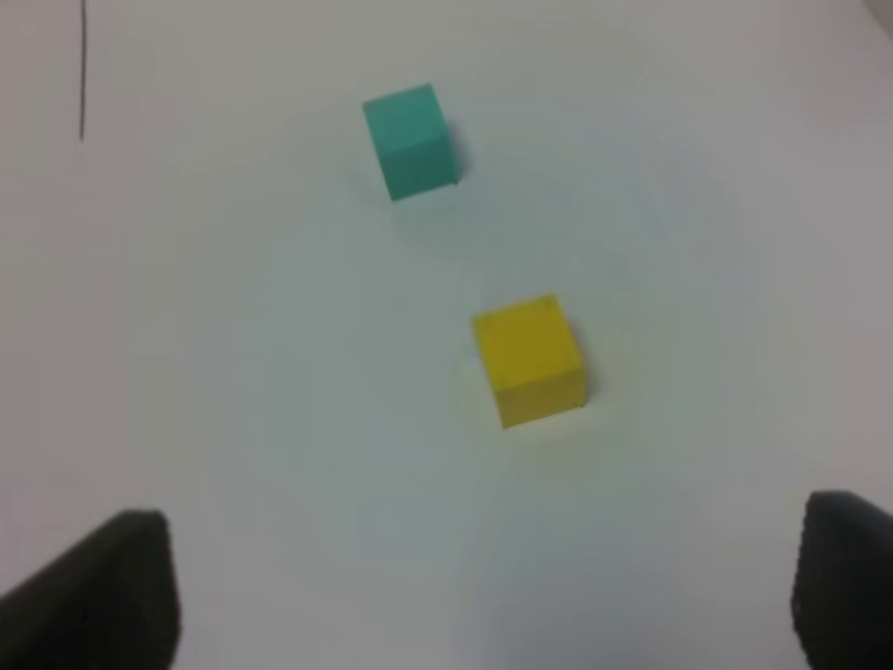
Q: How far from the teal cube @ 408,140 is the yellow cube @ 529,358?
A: around 15.0 cm
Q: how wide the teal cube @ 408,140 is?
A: around 4.1 cm
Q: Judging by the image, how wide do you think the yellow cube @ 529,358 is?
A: around 4.1 cm
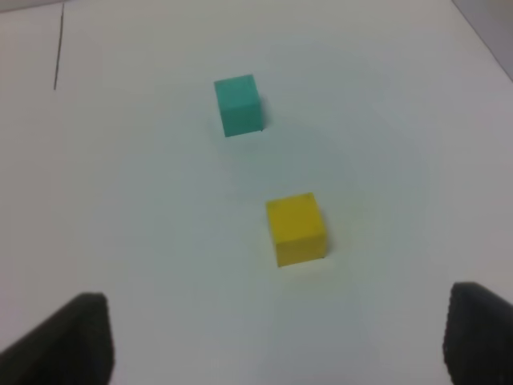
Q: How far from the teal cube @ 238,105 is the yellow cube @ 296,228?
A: around 14.9 cm
